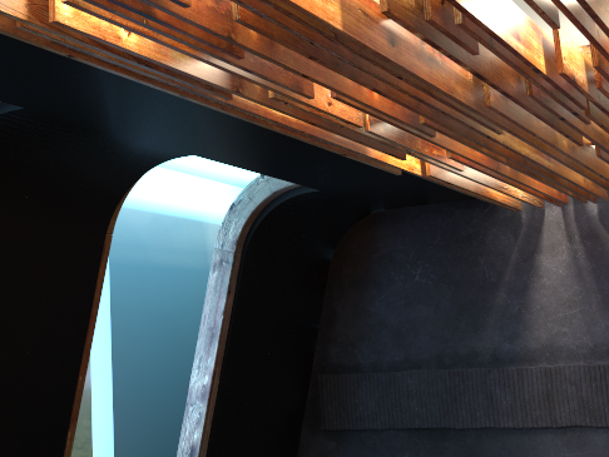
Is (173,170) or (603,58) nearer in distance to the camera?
(603,58)

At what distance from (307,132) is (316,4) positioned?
6.21 feet

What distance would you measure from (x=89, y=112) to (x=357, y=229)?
4614mm

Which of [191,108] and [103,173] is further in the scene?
[103,173]

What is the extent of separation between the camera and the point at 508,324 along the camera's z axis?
891 centimetres

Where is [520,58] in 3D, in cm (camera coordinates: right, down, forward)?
(83, -66, 429)

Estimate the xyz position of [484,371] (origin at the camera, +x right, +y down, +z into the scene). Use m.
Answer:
(1.38, 1.09, 8.94)

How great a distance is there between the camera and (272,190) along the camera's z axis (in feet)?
26.3

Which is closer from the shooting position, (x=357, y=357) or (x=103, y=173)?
(x=103, y=173)

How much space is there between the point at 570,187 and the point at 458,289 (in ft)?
5.36

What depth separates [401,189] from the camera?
8.23 m

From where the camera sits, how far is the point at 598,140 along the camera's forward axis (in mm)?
6164

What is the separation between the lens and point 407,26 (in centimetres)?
376

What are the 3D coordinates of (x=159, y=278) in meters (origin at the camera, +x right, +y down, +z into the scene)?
(-1.23, 0.42, 9.35)

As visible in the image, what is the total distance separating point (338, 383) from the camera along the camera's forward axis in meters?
9.45

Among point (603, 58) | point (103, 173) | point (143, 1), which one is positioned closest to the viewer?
point (143, 1)

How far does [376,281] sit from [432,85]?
489cm

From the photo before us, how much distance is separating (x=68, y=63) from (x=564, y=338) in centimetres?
547

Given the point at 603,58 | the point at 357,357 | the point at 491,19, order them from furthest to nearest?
the point at 357,357
the point at 603,58
the point at 491,19

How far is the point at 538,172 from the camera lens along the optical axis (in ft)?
22.9

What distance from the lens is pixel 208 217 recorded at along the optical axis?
33.5 ft

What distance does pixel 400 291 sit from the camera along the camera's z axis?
30.5 ft

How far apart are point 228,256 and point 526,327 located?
95.5 inches
